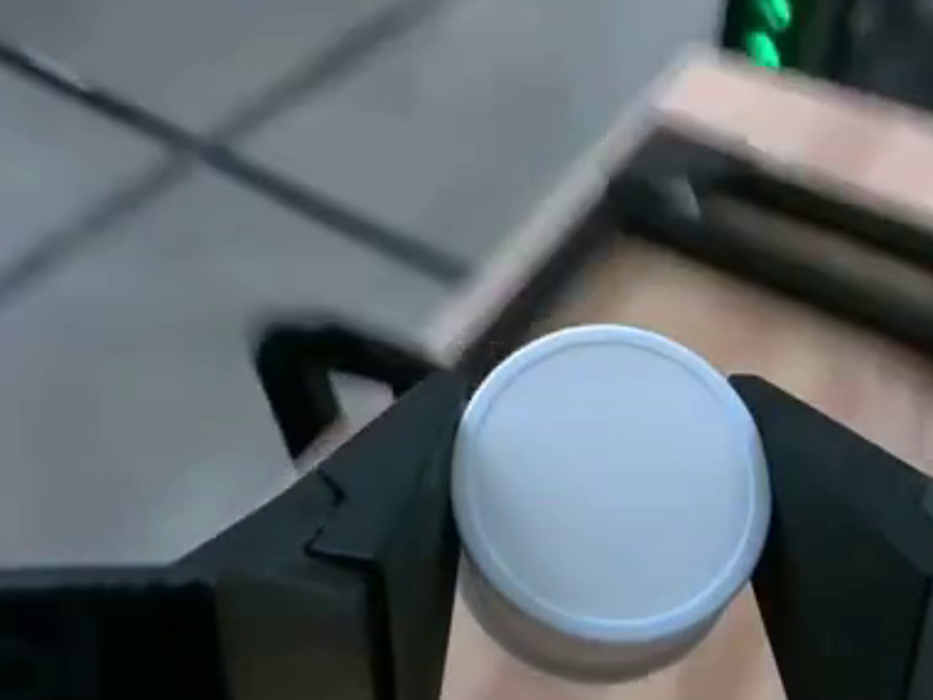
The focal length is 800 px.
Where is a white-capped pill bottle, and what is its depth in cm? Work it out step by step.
Pixel: (610, 475)
Edge pixels: (452, 503), (769, 503)
Apparent span = 769 - 452 = 317 px
True span: about 3.5 cm
Distance = focal length * true span / apparent span = 800 * 3.5 / 317 = 8.8 cm
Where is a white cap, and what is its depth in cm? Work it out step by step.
Pixel: (610, 566)
Edge pixels: (452, 503), (769, 503)
Apparent span = 769 - 452 = 317 px
True span: about 3.5 cm
Distance = focal length * true span / apparent span = 800 * 3.5 / 317 = 8.8 cm
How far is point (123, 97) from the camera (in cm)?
202.5
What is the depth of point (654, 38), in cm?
219.3
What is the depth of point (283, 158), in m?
1.841
